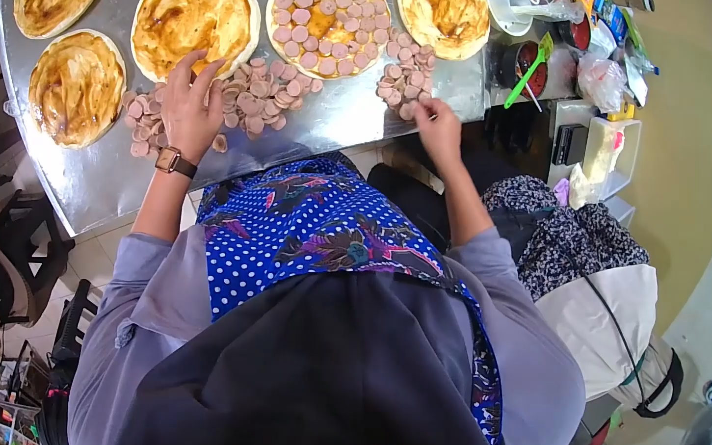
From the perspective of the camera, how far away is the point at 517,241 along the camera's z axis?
24.41 inches

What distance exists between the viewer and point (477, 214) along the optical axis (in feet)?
1.431

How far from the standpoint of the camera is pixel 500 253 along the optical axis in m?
0.408

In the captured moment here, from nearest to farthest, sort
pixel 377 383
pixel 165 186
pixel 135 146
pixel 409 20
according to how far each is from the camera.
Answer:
pixel 377 383 → pixel 165 186 → pixel 135 146 → pixel 409 20

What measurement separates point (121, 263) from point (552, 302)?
75.3 cm

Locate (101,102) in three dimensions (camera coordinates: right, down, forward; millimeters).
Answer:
(-395, -192, 319)

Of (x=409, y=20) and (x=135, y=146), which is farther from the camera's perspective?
(x=409, y=20)

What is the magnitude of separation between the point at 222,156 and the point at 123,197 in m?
0.207

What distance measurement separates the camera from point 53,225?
2.806ft

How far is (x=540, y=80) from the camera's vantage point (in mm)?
597

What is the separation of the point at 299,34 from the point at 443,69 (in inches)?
10.86

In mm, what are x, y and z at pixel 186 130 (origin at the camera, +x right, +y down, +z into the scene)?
(-207, -115, 318)

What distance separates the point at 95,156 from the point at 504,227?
0.823 metres

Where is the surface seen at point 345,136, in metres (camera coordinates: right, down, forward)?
(-0.018, -0.155, 0.525)

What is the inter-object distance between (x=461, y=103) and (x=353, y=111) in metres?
0.230

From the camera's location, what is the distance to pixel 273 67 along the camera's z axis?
1.371ft

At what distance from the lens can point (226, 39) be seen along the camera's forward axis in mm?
362

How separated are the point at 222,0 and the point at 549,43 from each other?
71.7 cm

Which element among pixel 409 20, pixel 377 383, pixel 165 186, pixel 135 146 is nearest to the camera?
pixel 377 383

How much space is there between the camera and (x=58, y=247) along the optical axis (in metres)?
0.970

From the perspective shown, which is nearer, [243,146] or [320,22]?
[320,22]

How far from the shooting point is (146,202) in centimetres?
31.0
